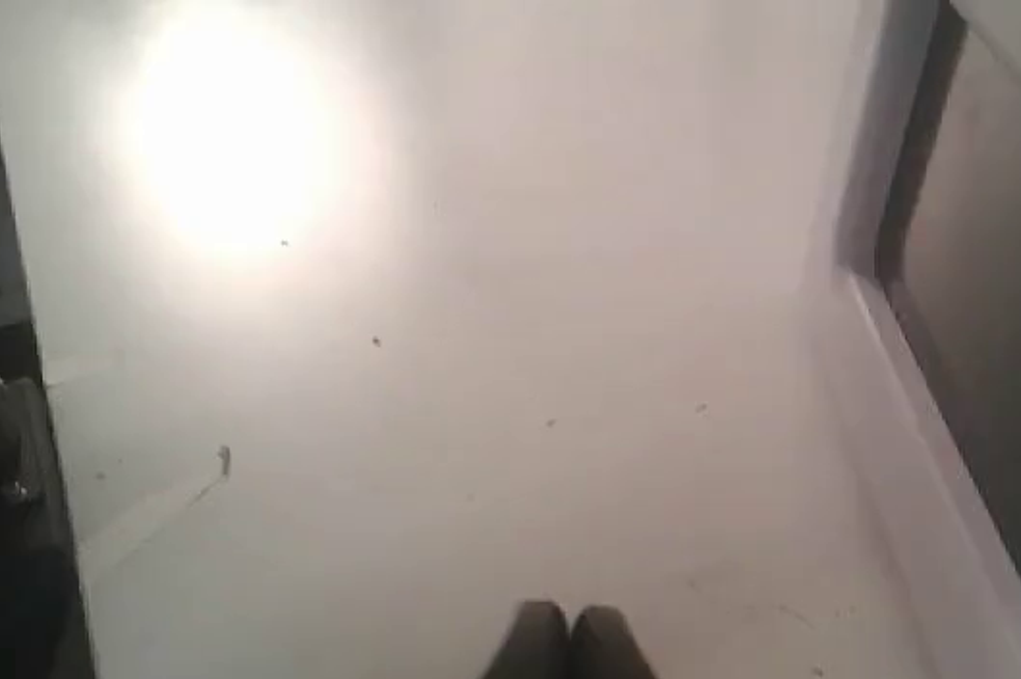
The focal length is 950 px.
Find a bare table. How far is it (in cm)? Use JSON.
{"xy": [437, 386], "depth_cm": 49.3}
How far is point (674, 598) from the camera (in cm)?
39.9
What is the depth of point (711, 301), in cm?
54.6
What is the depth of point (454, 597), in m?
0.399
